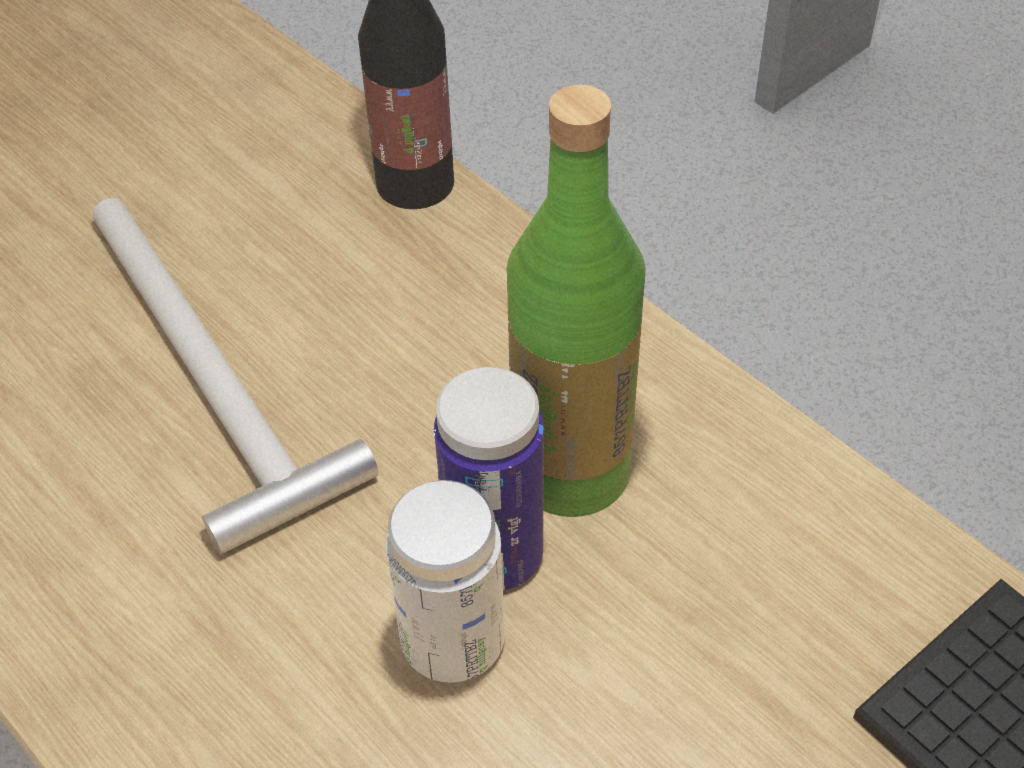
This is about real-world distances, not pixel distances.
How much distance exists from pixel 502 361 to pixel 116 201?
31.7 centimetres

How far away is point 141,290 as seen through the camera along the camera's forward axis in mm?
1018

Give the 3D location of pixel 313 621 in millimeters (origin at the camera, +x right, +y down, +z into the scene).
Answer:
(-119, 142, 869)

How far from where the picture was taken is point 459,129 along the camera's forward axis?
2.21 metres

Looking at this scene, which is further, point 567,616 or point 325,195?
point 325,195

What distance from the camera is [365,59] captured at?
997mm

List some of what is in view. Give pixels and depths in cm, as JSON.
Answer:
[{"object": "hammer", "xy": [231, 403], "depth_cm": 94.3}]

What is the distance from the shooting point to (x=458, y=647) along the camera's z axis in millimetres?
805

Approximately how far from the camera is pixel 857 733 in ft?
2.68

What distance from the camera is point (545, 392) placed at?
2.698 ft

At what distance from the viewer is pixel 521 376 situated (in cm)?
82.9

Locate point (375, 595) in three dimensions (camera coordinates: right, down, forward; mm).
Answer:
(-83, 128, 880)

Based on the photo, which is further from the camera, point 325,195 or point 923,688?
point 325,195

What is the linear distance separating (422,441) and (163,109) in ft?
1.32

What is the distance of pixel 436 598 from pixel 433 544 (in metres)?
0.03

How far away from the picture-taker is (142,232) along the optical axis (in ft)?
3.47

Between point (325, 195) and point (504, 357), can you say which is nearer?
point (504, 357)

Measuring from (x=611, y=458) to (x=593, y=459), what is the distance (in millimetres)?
15
